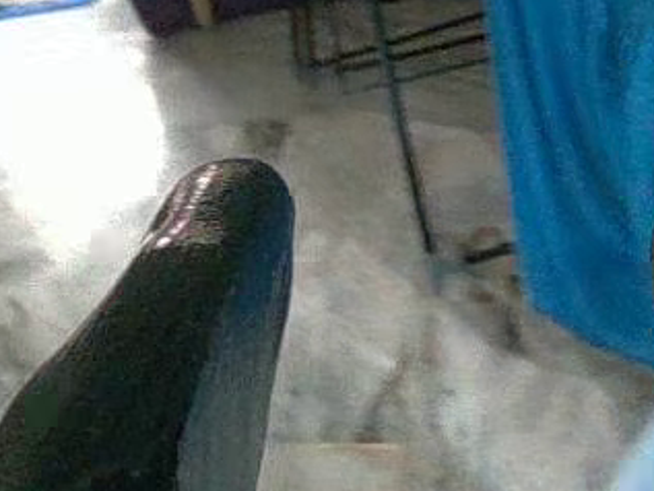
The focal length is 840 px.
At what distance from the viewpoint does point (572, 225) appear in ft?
3.09

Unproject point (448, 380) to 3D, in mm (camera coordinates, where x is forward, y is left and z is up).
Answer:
(1112, -163, -178)

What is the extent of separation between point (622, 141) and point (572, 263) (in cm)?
21.8

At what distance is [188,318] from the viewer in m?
0.07

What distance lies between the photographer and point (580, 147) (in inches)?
34.18

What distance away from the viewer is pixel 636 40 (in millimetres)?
733

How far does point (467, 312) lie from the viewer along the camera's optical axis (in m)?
1.21

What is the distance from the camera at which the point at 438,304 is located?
1.23 metres

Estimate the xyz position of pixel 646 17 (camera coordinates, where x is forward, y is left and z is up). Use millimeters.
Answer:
(710, -290, 207)

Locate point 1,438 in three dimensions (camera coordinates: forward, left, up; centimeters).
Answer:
(6.7, 2.4, -1.4)

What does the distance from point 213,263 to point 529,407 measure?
103.2 centimetres

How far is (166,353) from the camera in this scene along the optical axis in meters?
0.07

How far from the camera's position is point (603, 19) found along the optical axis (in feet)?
2.46

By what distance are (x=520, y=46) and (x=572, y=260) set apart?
27.5 cm

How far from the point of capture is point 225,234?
8.0cm

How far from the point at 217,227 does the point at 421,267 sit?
1.23m
